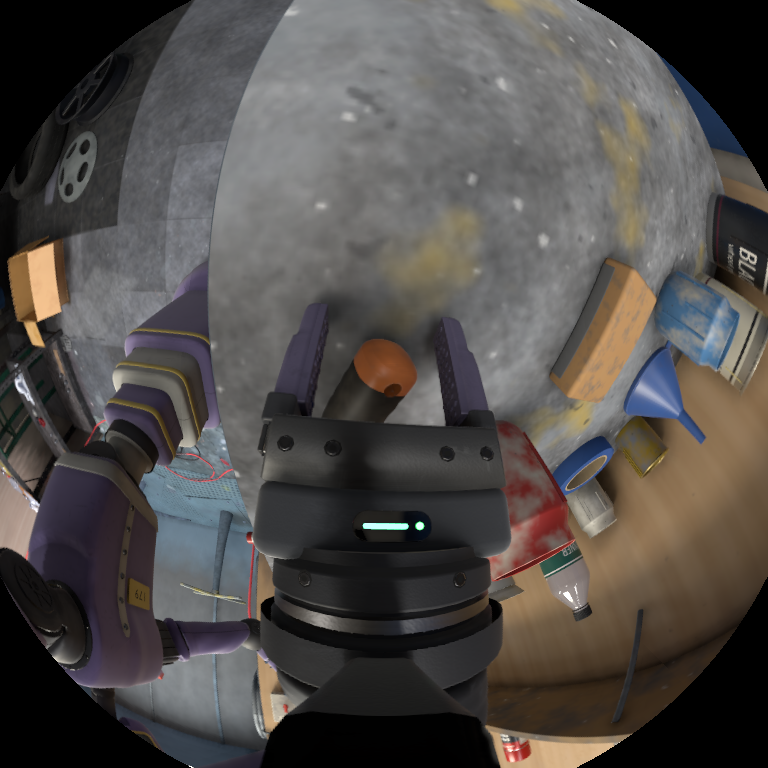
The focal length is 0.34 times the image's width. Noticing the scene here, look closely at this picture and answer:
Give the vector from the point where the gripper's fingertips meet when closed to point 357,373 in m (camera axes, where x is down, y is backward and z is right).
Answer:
(0.026, 0.001, -0.013)

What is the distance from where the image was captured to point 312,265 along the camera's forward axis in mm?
113

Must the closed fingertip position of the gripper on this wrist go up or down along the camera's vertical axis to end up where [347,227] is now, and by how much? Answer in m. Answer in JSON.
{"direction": "up", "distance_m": 0.042}

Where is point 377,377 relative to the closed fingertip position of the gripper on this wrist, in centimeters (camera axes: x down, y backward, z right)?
(2.8, 0.7, -0.3)

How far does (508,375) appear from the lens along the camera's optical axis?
0.572 feet

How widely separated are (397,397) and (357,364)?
26 mm

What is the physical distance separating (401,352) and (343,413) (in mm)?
44

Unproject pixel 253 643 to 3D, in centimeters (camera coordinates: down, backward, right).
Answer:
(54.2, -29.2, -27.2)

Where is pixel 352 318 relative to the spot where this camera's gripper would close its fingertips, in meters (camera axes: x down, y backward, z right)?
(-0.003, -0.006, -0.017)

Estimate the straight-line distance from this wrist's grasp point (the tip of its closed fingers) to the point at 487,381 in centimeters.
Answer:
9.3

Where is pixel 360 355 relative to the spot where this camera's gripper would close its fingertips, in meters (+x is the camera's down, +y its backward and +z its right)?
(0.017, 0.000, -0.011)

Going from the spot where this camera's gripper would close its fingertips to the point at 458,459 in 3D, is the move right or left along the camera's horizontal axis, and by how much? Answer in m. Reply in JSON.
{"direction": "right", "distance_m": 0.021}

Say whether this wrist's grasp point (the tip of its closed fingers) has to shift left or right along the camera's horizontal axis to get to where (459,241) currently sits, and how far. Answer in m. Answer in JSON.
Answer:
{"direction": "right", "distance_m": 0.039}

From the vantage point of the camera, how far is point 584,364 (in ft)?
0.477

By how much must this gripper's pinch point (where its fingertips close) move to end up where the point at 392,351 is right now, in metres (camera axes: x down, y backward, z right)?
(0.015, 0.001, 0.004)

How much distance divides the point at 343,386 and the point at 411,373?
0.036m

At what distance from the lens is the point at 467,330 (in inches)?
5.80

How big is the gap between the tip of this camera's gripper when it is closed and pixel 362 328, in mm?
16

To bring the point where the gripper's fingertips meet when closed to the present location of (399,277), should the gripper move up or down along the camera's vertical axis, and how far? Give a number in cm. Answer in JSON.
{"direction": "up", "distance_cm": 2.3}

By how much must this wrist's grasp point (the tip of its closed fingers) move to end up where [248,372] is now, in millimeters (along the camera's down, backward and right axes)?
(24, -15, -82)
